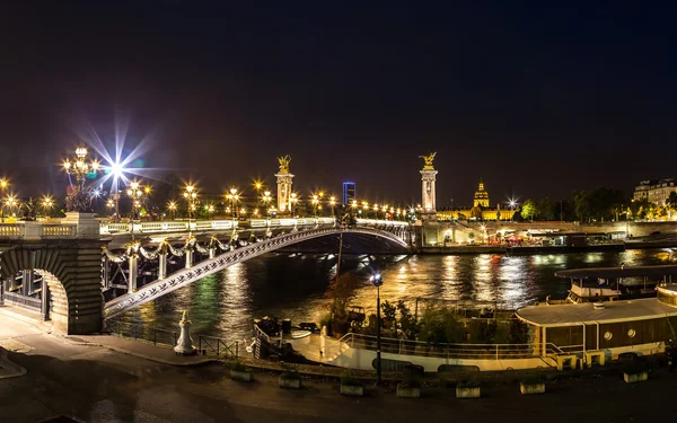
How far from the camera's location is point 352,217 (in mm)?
70375

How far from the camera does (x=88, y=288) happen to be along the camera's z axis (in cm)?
2194

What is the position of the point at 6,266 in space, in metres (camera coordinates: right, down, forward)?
(-11.77, 1.96, 19.47)

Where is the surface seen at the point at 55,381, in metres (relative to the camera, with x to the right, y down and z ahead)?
(-7.62, 4.60, 14.83)

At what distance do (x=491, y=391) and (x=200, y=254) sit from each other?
2465 cm

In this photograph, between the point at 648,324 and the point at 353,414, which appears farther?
the point at 648,324

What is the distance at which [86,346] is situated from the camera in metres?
19.0

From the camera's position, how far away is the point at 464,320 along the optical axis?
22.3 metres

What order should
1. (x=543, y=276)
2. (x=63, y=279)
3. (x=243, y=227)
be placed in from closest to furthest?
(x=63, y=279)
(x=243, y=227)
(x=543, y=276)

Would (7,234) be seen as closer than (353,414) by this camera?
No

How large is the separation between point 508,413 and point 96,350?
13.5 meters

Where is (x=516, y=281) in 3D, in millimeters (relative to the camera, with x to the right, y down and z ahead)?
(18545, 7300, 57375)

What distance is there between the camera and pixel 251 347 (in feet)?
80.0

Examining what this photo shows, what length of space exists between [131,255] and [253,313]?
14.8 metres

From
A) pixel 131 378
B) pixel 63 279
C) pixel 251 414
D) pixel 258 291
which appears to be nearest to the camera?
pixel 251 414

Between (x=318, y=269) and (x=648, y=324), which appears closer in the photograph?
(x=648, y=324)

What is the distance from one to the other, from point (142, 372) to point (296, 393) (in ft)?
16.3

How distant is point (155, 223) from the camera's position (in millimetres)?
28656

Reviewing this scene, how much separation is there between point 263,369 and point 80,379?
496 cm

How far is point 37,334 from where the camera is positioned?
20891 millimetres

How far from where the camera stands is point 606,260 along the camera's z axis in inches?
3137

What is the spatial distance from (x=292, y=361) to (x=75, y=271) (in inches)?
366

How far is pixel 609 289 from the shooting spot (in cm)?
3406
